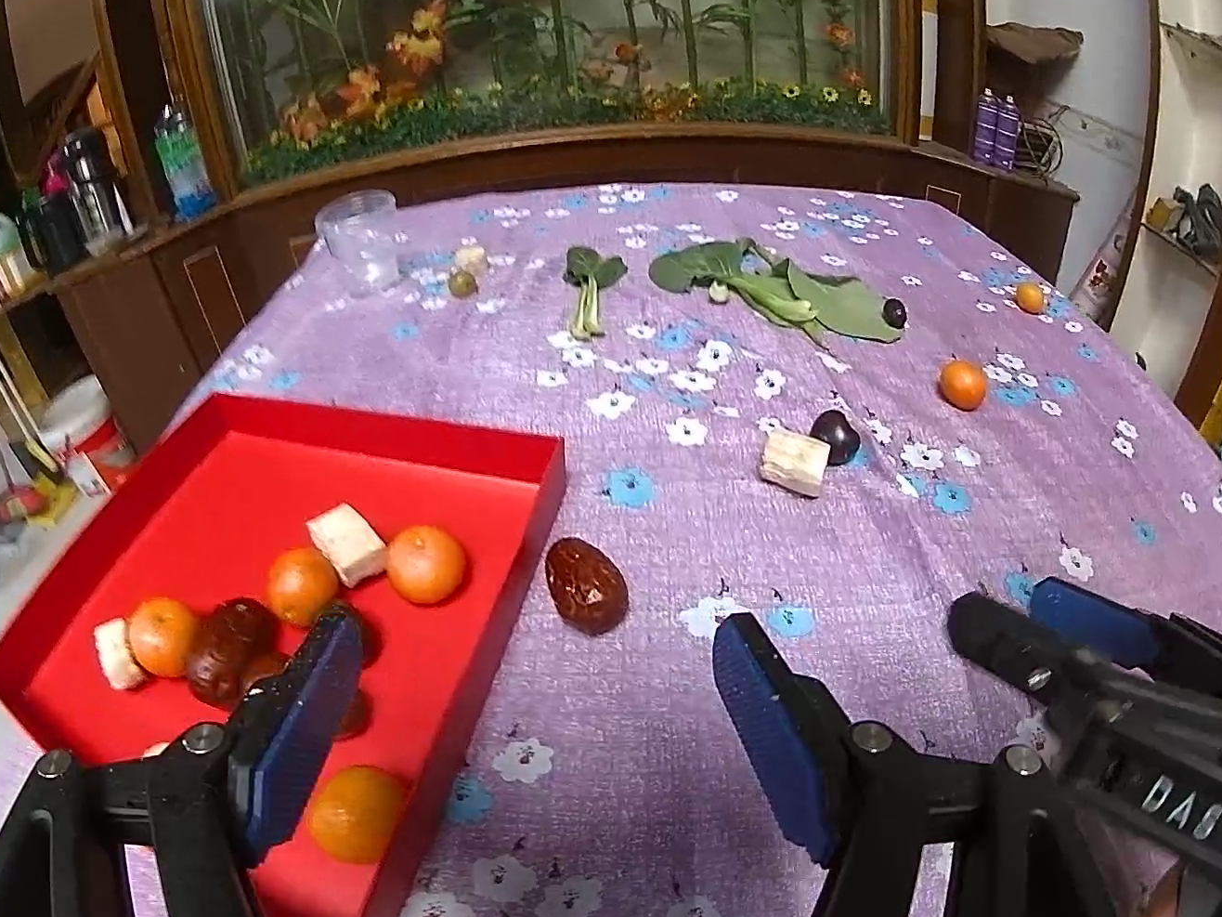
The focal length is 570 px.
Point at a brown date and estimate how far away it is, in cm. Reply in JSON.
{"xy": [586, 599], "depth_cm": 21.1}
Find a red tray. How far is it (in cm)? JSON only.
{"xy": [391, 437], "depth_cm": 30.0}
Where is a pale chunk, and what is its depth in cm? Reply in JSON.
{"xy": [797, 465], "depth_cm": 25.3}
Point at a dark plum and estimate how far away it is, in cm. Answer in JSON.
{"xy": [834, 437], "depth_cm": 27.0}
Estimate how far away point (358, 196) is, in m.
0.484
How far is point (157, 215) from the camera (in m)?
1.204
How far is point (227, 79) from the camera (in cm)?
105.7
